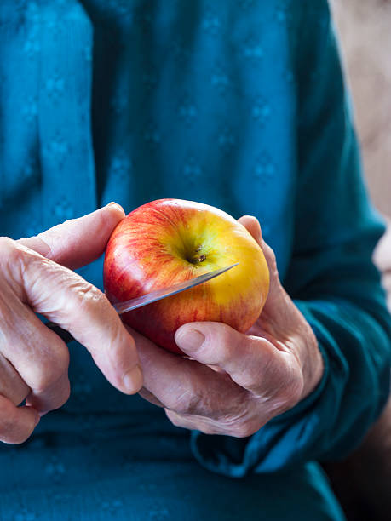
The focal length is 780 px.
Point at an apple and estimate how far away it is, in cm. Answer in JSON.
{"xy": [181, 259], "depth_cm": 38.2}
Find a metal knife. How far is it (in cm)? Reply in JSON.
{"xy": [147, 298], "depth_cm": 35.5}
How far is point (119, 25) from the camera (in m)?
0.501
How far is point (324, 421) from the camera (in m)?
0.486
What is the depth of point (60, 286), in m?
0.331
